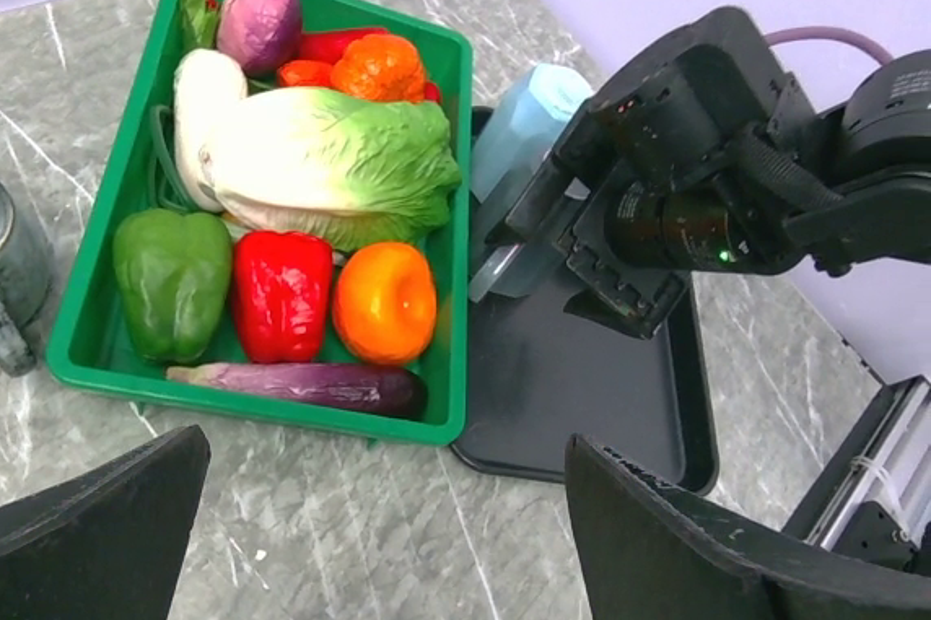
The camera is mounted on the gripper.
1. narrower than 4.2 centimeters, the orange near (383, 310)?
No
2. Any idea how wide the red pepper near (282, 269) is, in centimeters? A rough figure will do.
Something like 6 centimeters.
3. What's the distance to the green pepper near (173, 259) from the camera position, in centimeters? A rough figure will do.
About 38 centimeters.
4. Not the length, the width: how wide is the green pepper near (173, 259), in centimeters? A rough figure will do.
Around 6 centimeters, I'd say.
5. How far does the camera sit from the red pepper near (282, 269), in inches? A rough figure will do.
That's 16 inches.
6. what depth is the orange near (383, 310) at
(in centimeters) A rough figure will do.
The orange near (383, 310) sits about 41 centimeters away.
